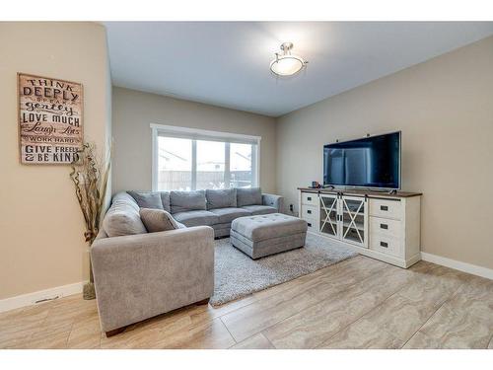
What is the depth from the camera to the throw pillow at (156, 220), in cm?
165.9
